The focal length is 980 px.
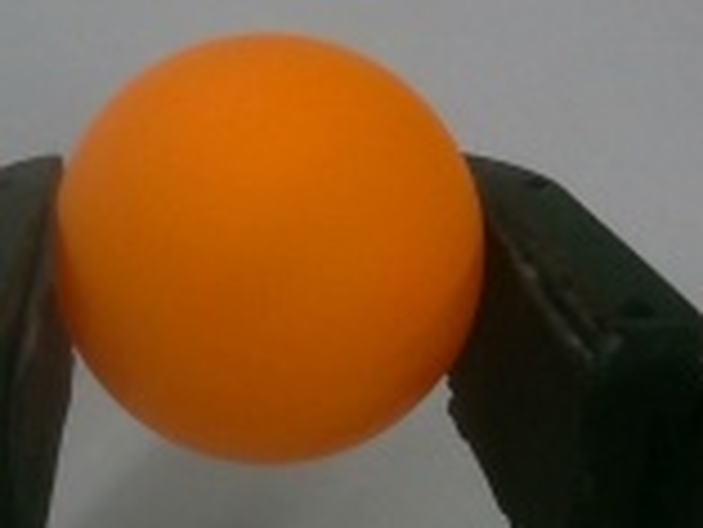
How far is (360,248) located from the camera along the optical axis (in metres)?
0.070

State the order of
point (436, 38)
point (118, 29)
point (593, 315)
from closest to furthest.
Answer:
point (593, 315) < point (118, 29) < point (436, 38)

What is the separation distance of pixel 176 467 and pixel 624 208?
0.334 feet

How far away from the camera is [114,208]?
0.072 meters

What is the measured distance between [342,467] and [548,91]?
0.094 m

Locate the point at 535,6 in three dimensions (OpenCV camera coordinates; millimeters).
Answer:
(39, -57, 222)

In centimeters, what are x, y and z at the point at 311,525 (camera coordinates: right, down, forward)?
(-0.7, 4.0, 15.5)

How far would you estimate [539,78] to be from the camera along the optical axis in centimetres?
21.2

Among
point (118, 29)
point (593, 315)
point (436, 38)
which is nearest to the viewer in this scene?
point (593, 315)

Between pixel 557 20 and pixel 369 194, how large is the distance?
0.536 feet

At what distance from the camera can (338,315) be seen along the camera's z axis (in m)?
0.071

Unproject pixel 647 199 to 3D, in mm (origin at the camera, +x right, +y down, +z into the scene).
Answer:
(56, -13, 204)

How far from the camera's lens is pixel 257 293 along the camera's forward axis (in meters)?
0.069

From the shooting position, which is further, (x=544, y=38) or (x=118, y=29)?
(x=544, y=38)

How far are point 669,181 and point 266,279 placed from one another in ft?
0.509

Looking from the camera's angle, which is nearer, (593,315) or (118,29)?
(593,315)

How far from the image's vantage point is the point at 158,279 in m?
0.070

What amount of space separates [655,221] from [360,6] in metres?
0.073

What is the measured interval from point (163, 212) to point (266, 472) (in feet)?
0.310

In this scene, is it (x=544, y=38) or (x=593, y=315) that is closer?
(x=593, y=315)

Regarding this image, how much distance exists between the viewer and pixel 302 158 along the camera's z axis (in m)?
0.070

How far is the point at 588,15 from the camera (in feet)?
0.738

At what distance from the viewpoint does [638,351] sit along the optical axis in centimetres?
6.6
